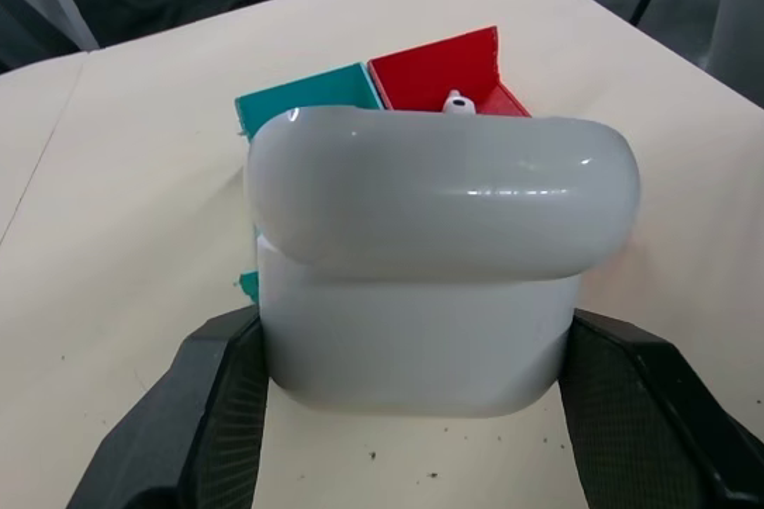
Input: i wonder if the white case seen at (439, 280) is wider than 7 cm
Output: No.
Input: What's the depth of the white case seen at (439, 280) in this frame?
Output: 8.1 cm.
